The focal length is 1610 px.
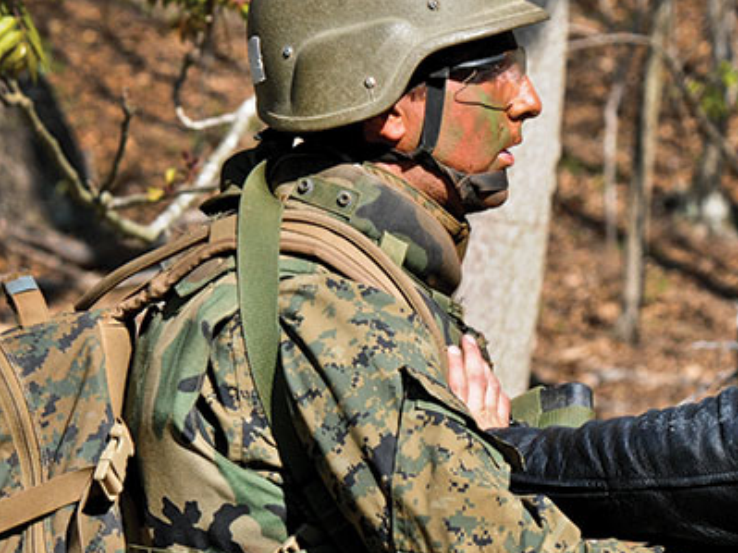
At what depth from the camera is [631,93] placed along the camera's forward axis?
19.3 metres

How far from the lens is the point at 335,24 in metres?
2.70

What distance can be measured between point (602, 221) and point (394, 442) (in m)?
14.2

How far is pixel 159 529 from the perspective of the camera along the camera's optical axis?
8.25 feet

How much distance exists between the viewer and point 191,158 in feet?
16.1

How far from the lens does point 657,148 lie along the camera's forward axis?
18426 millimetres

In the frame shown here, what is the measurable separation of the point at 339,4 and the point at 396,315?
2.02ft

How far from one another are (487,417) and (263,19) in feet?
2.72

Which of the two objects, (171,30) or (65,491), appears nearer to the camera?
(65,491)

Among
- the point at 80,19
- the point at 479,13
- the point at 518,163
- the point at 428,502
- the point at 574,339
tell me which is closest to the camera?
the point at 428,502

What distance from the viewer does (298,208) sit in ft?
8.44

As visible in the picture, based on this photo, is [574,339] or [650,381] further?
[574,339]

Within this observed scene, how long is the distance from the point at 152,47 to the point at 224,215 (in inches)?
650

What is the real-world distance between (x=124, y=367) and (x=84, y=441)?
0.46ft

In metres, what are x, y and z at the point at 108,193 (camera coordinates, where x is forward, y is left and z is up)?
(4.73, 0.75, 0.24)

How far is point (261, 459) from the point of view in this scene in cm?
242

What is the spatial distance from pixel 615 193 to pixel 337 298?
1390 cm

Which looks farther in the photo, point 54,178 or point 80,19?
point 80,19

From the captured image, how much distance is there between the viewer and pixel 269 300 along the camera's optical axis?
2.40 meters

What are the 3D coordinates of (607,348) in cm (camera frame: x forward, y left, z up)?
(1286, -192, -58)

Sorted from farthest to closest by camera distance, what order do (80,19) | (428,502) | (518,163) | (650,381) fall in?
1. (80,19)
2. (650,381)
3. (518,163)
4. (428,502)

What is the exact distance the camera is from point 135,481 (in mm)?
2588

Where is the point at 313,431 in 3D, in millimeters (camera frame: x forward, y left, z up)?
(2297, 77, -220)
